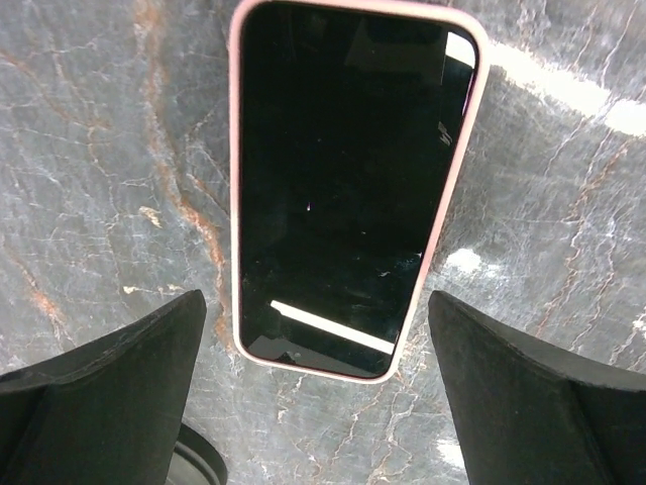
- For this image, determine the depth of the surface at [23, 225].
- Around 18.2 centimetres.
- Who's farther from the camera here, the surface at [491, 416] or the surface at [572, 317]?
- The surface at [572, 317].
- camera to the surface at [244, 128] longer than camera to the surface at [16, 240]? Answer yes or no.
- No.
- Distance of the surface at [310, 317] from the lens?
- Around 17.1 centimetres.
